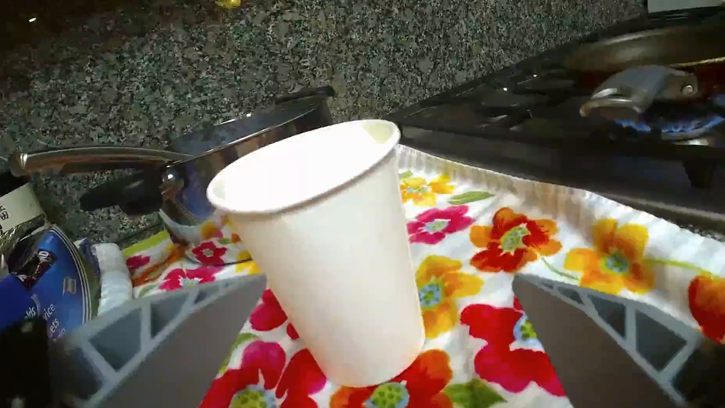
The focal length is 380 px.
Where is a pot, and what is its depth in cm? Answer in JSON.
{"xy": [170, 179], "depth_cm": 28.2}
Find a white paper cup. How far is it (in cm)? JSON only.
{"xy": [313, 201], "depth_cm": 12.3}
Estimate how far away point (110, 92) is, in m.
0.462
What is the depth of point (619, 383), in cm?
6.5
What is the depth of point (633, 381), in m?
0.061
